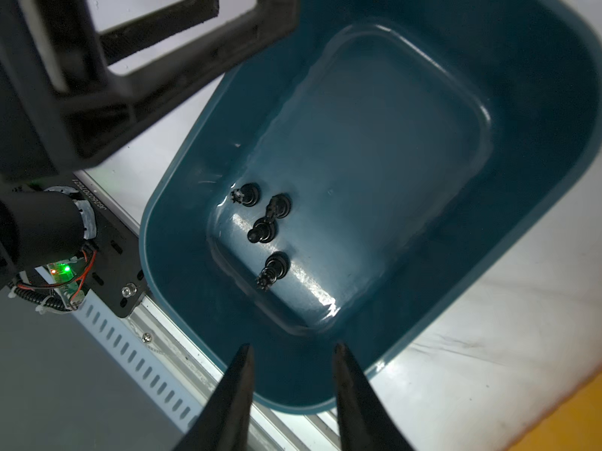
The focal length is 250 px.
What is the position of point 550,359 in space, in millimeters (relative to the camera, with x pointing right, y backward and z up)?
(175, -190, -88)

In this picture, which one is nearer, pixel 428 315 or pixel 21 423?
pixel 428 315

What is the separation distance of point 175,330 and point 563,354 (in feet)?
1.019

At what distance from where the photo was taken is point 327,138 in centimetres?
19.3

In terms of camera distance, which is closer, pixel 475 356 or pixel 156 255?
pixel 156 255

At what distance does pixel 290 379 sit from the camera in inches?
6.97

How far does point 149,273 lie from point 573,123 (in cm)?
24.1

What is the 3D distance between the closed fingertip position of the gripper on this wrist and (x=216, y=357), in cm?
8.9

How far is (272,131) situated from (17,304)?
0.348 meters

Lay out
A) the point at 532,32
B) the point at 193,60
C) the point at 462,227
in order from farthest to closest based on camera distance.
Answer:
1. the point at 462,227
2. the point at 532,32
3. the point at 193,60

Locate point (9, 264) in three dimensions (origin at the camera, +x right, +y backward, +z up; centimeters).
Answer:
(-21.4, -17.8, -2.7)

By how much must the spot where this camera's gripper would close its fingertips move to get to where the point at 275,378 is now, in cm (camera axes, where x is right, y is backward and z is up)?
(-1.3, -7.8, -5.0)

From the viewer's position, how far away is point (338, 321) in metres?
0.210

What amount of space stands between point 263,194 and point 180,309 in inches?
3.89

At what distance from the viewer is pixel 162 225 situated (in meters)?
0.171

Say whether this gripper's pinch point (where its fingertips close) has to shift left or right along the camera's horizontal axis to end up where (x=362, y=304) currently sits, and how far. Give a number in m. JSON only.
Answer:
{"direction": "right", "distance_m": 0.052}

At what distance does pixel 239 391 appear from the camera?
0.236 feet

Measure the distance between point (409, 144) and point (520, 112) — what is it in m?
0.060

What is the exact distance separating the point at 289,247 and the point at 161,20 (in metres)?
0.156

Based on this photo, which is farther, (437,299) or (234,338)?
(234,338)

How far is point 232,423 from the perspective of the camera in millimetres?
66

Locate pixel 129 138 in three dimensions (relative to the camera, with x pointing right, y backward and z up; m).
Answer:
(-0.042, -0.059, 0.020)

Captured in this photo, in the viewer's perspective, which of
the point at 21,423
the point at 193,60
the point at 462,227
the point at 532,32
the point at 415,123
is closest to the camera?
the point at 193,60

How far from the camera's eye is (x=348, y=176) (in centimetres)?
19.4

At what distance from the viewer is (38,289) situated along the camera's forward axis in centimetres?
27.4

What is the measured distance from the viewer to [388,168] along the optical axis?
188mm

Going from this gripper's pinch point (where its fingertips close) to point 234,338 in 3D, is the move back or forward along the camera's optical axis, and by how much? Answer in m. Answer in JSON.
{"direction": "forward", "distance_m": 0.085}
